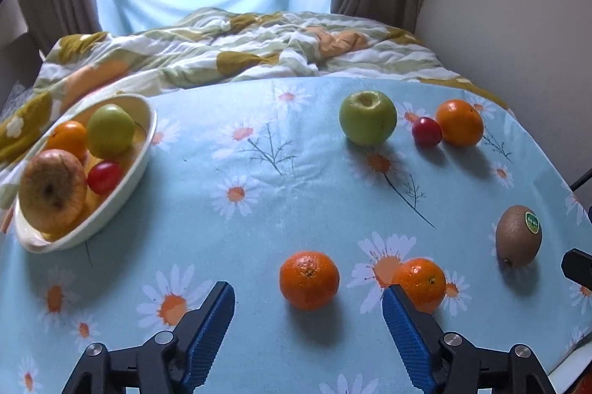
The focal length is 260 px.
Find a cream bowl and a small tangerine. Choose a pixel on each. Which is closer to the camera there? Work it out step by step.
Cream bowl: pixel (138, 163), depth ≈ 17.0 cm
Small tangerine: pixel (309, 280), depth ≈ 14.2 cm
Comparison: 14.2 < 17.0
Closer: small tangerine
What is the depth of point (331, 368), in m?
0.143
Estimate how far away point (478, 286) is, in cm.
17.4
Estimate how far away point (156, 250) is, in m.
0.173
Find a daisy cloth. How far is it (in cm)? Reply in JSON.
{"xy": [248, 223], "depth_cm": 19.1}
